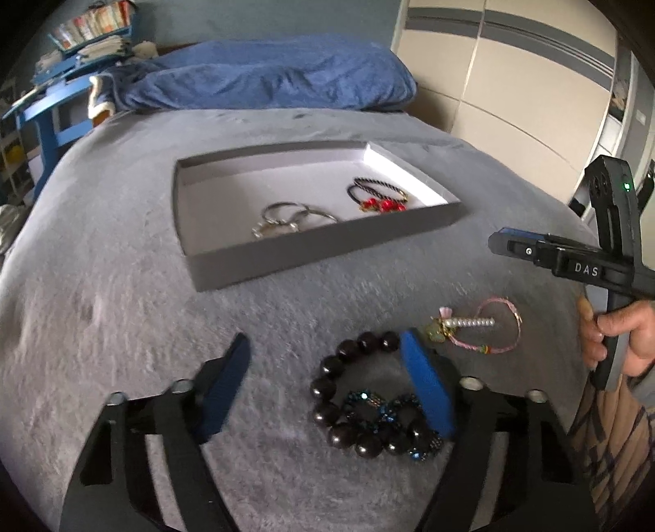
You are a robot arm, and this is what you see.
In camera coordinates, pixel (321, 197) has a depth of 280 millimeters.
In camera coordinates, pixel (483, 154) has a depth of 686 millimeters.
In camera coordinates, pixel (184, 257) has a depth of 136 millimeters.
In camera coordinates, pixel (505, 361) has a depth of 154 millimeters.
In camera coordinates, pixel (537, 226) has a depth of 364 millimeters.
